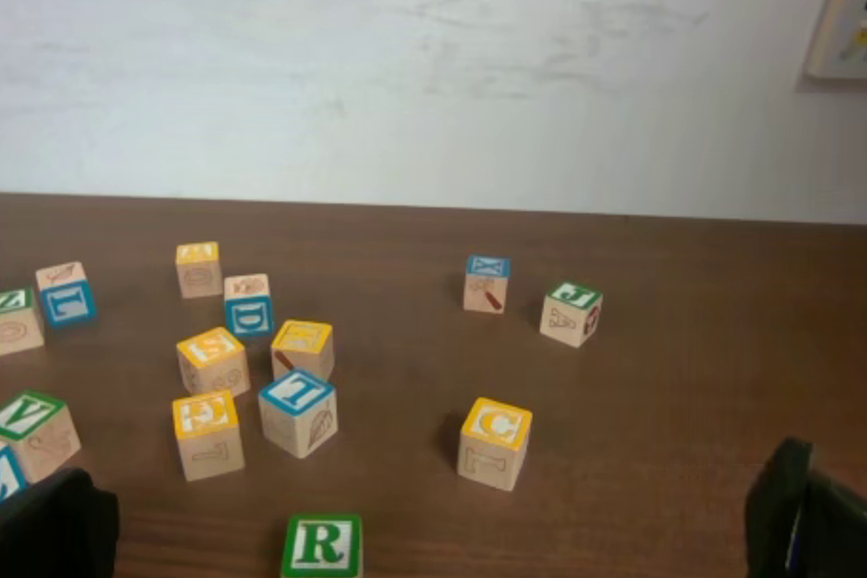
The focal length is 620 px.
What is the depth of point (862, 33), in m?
0.525
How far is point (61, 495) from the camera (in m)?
0.081
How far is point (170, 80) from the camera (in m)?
0.577
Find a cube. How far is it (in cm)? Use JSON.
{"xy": [31, 424], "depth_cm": 30.4}
